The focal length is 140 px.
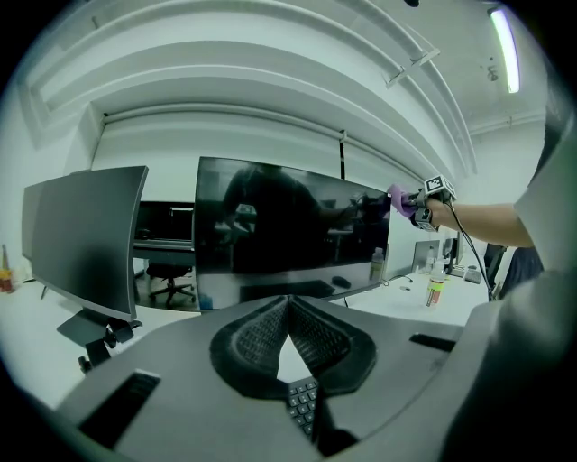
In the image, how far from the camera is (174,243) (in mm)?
661

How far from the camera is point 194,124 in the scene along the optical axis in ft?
1.919

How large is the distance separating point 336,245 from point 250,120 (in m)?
0.870

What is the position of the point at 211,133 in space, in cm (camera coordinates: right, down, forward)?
(-44.8, -54.5, 62.6)

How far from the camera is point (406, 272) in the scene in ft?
4.130

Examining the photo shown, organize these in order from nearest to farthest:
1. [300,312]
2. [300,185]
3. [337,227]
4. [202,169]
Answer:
1. [300,312]
2. [202,169]
3. [300,185]
4. [337,227]

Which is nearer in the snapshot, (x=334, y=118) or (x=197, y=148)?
(x=197, y=148)

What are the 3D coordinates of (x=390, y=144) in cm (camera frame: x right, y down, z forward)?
(87.6, -72.8, 90.6)

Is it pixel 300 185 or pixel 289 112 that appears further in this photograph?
pixel 289 112

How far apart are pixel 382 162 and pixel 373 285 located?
3.936 ft

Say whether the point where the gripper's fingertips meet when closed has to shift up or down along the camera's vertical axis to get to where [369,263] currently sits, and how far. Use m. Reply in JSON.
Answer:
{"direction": "down", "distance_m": 0.071}

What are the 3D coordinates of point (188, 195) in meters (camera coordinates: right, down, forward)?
(-0.526, -0.175, 0.608)

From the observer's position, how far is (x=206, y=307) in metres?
0.276

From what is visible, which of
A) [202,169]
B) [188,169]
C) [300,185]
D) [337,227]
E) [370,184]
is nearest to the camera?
[202,169]

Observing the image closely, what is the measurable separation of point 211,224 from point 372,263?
519 millimetres

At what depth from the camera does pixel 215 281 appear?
0.281 m

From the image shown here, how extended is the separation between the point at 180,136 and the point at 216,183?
2.288 feet

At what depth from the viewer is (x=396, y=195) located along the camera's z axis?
0.436 m

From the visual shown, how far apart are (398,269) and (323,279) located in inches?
53.60

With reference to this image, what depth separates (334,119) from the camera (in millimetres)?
758

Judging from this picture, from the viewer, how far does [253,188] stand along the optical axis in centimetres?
29.5

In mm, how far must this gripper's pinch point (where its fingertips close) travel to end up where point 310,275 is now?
262

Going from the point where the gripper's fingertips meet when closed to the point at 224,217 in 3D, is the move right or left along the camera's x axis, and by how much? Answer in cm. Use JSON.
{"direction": "left", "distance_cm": 15.1}

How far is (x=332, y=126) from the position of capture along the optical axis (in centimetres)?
83.2

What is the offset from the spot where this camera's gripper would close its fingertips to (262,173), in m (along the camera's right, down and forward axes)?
(-0.070, -0.181, 0.189)

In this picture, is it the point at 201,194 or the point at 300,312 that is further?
the point at 201,194

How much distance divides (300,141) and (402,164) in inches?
48.63
